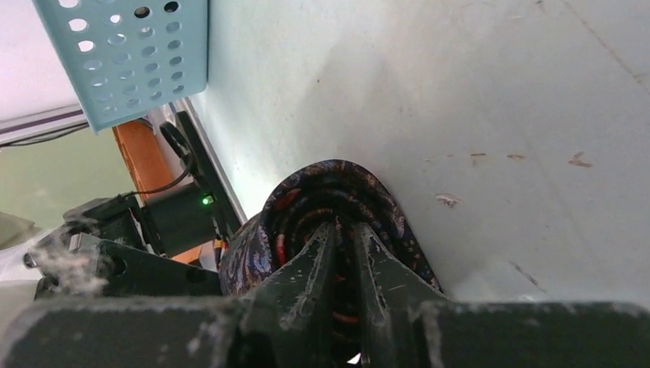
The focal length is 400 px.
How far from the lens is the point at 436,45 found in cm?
10.2

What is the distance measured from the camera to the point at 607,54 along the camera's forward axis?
0.225 feet

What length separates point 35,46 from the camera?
52.7 cm

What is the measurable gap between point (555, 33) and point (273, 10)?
12.7 centimetres

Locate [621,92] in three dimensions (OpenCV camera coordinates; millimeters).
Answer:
(55, -17, 69)

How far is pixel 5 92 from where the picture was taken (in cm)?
56.9

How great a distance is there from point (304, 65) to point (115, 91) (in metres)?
0.150

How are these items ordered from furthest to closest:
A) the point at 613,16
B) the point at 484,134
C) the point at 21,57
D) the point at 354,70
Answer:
the point at 21,57 > the point at 354,70 > the point at 484,134 > the point at 613,16

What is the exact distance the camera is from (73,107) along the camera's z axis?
652mm

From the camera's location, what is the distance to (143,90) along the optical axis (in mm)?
265

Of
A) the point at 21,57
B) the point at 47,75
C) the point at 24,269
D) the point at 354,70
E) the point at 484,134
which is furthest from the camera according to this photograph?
the point at 47,75

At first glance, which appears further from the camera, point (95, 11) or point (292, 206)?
point (95, 11)

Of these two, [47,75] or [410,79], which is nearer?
[410,79]

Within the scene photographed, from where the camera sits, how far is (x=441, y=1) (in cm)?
9.5

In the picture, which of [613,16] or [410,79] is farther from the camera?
[410,79]

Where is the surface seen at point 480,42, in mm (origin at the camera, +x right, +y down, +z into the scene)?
(37, -33, 90)

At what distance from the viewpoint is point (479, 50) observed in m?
0.091

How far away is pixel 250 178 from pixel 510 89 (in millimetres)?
231

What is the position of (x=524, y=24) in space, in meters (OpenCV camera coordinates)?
(0.042, -0.034, 0.080)

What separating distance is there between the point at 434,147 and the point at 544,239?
39 mm

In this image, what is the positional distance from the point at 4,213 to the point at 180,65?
78.1 cm

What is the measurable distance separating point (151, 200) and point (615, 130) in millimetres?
377

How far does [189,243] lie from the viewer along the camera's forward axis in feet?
1.266
